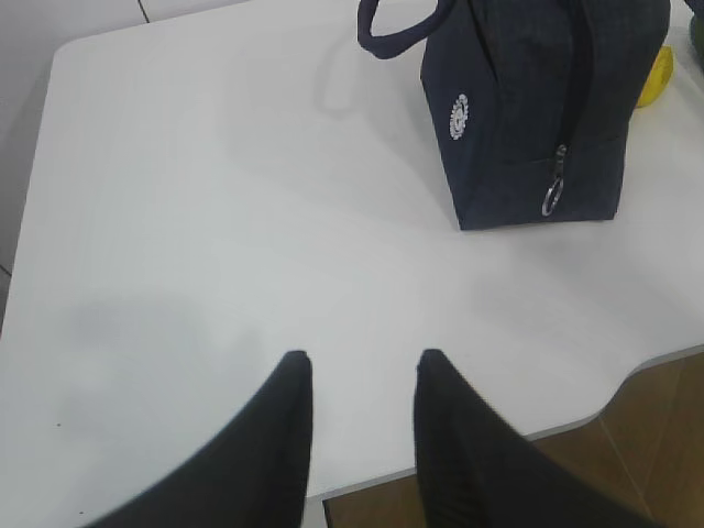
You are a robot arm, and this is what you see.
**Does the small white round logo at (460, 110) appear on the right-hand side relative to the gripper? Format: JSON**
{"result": true}

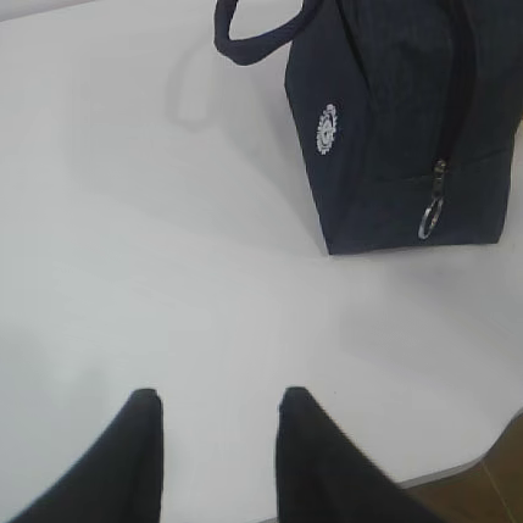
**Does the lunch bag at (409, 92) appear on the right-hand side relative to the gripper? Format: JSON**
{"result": true}

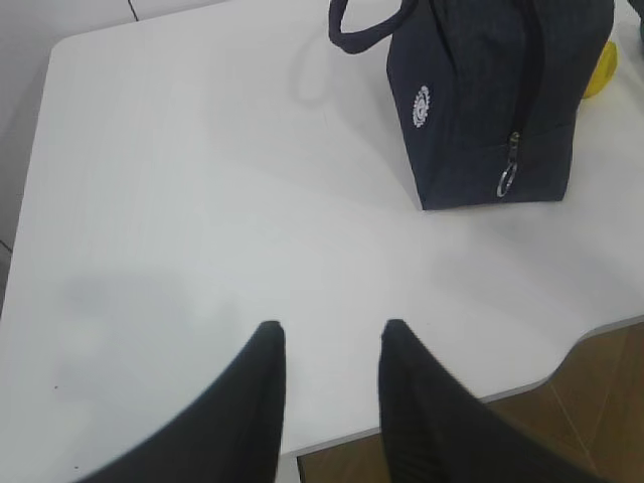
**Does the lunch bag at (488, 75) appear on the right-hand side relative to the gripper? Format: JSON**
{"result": true}

